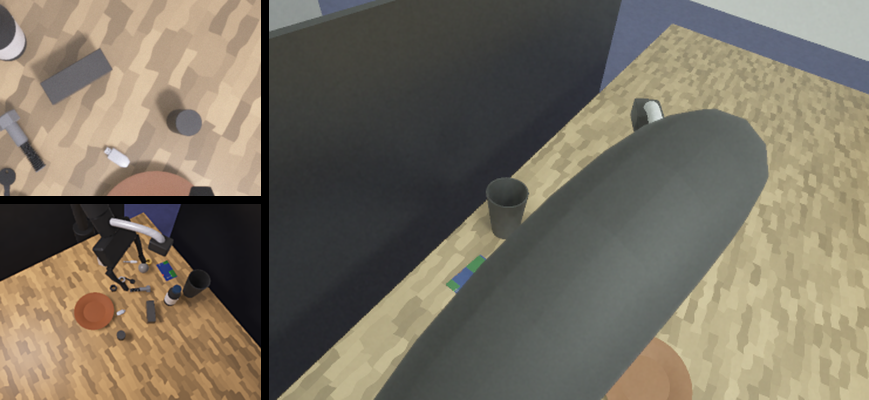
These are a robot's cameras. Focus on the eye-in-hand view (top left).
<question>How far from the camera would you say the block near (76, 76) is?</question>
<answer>33.6 centimeters</answer>
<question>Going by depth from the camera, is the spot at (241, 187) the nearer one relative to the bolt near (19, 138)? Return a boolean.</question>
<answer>false</answer>
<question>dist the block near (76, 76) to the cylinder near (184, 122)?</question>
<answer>13.4 centimeters</answer>
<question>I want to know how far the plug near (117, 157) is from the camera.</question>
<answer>36.8 centimeters</answer>
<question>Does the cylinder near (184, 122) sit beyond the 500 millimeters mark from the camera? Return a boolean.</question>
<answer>false</answer>
